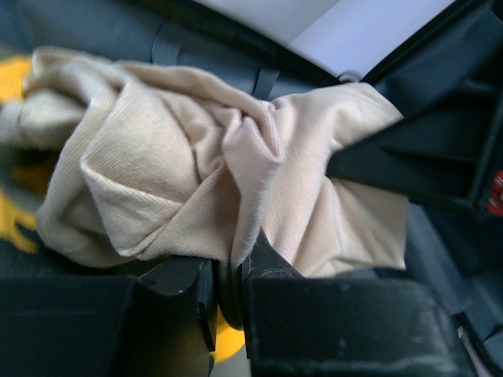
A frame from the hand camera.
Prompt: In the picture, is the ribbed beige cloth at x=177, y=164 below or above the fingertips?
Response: above

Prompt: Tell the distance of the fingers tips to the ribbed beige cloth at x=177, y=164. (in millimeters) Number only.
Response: 58

